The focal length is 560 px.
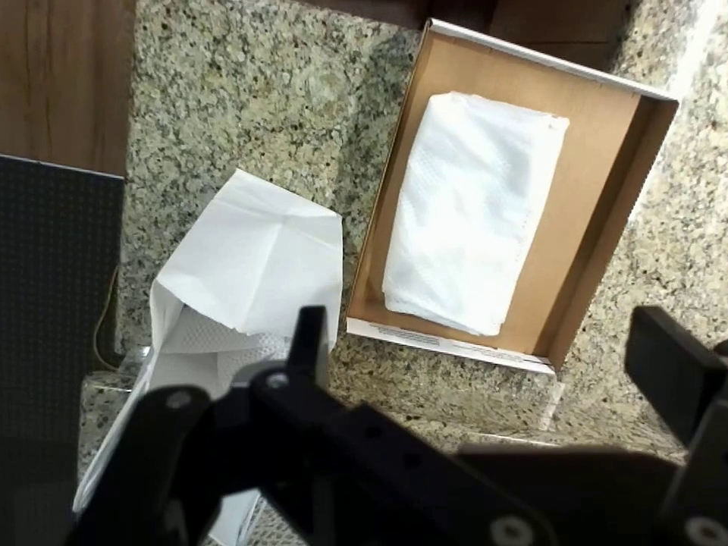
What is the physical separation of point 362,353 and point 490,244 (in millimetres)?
235

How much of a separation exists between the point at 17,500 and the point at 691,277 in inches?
81.52

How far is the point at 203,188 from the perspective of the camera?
70.4 centimetres

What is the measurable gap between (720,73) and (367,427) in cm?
80.0

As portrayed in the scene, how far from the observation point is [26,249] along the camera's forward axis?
1560mm

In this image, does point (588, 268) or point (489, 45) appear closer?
point (489, 45)

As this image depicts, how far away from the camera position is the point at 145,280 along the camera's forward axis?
742 mm

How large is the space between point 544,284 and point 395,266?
0.746ft

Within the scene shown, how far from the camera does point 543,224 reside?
2.441 ft

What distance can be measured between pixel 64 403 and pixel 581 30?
5.653ft

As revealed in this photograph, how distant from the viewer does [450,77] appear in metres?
0.665

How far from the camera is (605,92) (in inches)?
26.88

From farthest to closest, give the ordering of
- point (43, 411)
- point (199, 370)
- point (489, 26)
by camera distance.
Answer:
point (43, 411), point (489, 26), point (199, 370)

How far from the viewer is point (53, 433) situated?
5.822 ft

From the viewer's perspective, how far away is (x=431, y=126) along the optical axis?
64.5 centimetres

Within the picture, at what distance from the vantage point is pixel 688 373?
128 millimetres

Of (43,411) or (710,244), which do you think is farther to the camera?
(43,411)

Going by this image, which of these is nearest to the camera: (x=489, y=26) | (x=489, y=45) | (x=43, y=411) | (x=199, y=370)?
(x=489, y=45)

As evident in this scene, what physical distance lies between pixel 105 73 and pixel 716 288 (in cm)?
145.9

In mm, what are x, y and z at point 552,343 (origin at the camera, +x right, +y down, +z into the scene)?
(275, 104, 805)

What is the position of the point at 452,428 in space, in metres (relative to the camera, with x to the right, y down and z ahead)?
(0.121, 0.211, 0.754)

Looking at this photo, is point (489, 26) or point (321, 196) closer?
point (321, 196)

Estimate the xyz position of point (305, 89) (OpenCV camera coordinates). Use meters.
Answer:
(-0.069, -0.221, 0.672)
